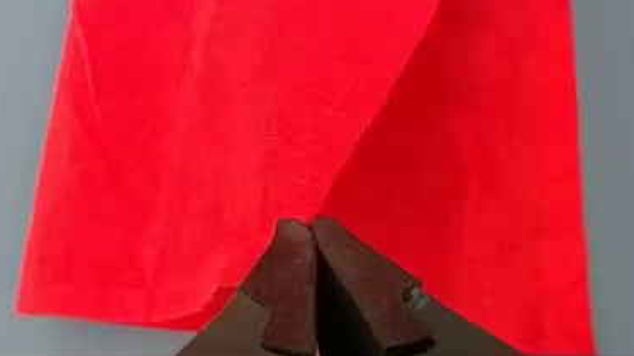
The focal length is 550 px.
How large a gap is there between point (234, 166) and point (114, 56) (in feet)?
0.300

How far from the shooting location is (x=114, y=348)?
0.247 m

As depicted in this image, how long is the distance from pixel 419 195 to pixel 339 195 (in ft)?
0.114

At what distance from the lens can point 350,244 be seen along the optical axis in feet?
0.306

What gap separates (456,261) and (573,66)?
0.342 feet

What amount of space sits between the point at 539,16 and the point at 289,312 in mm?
245

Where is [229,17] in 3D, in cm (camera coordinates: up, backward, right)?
(8.1, -27.3, -4.5)

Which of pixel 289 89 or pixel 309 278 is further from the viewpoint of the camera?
pixel 289 89

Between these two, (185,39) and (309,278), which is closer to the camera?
(309,278)

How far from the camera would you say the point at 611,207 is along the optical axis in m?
0.243

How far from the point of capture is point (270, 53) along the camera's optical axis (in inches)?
10.54

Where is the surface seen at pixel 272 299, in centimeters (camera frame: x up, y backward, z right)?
(-1.6, -7.2, -0.6)

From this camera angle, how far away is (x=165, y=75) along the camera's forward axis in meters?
0.274

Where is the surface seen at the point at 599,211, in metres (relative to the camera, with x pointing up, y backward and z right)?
(-0.013, -0.243, 0.117)

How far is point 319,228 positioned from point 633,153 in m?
0.199

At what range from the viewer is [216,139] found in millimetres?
261

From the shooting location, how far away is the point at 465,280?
240 millimetres

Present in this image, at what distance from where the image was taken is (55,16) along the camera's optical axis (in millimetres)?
296

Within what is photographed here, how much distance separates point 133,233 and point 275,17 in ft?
0.417

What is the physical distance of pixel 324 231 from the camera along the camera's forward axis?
0.099 m
